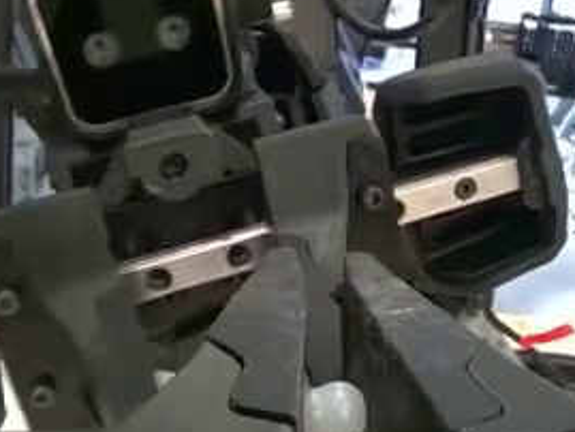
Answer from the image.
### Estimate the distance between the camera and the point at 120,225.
I'd say 16.3 centimeters.

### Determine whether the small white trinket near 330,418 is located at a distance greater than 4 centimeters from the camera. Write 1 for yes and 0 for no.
1

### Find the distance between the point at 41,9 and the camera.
The camera is 14.6 centimeters from the point at 41,9.

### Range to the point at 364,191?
The depth is 15.5 centimeters.

